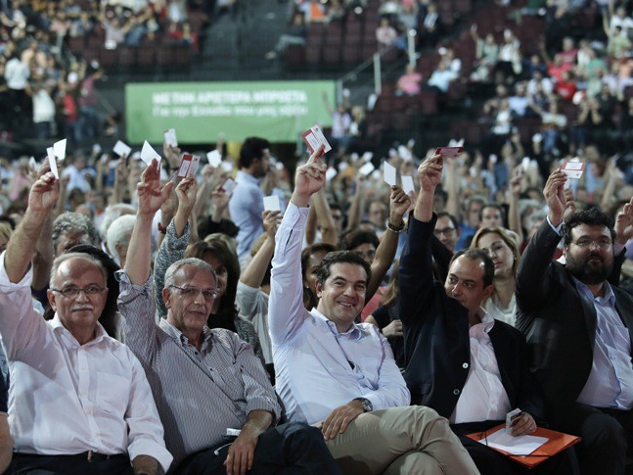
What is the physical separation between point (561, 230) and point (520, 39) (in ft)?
44.9

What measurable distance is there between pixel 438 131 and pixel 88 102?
537 cm

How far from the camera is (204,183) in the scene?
6456 mm

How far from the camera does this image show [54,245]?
489 centimetres

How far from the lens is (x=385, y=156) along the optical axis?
14.4 meters

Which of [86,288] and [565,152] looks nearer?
[86,288]

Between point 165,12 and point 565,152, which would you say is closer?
point 565,152

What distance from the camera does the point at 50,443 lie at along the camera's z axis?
334 cm

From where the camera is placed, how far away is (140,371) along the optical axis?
3577 mm

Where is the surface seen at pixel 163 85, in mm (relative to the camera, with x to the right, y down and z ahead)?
(-2328, -2313, 15601)

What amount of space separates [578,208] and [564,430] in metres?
3.17

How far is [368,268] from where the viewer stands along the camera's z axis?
13.7ft

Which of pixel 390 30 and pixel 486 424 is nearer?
pixel 486 424

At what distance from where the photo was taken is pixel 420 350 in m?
4.18

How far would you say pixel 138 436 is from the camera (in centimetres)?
346

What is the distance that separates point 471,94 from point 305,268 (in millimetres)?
11921

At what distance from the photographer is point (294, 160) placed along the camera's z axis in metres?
15.5

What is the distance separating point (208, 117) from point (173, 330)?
11.9 m

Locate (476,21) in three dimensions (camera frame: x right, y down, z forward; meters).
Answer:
(2.88, -3.88, 18.44)

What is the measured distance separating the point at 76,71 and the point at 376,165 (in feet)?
18.1

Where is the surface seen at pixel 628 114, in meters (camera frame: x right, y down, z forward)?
(4.24, -1.67, 13.98)

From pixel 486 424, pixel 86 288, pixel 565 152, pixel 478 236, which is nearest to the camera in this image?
pixel 86 288

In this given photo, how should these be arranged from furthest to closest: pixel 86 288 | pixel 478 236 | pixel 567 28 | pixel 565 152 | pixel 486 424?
pixel 567 28 > pixel 565 152 > pixel 478 236 > pixel 486 424 > pixel 86 288
